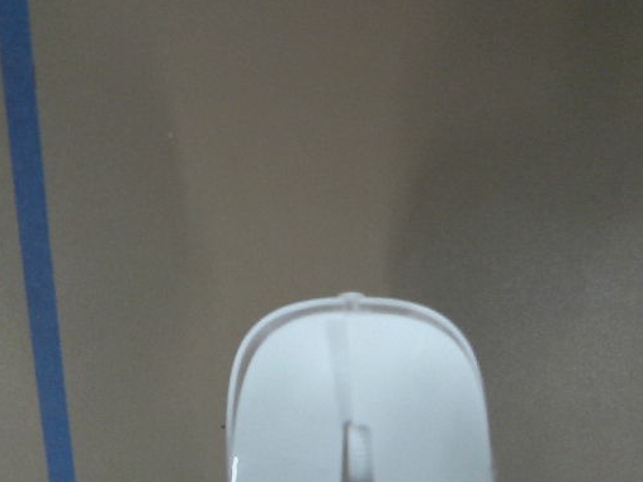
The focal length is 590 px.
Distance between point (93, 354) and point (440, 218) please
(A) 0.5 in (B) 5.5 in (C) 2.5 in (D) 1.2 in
(B)
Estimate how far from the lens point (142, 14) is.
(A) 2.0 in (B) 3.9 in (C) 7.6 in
(C)
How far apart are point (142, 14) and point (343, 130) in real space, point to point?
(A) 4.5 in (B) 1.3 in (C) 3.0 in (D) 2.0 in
(C)
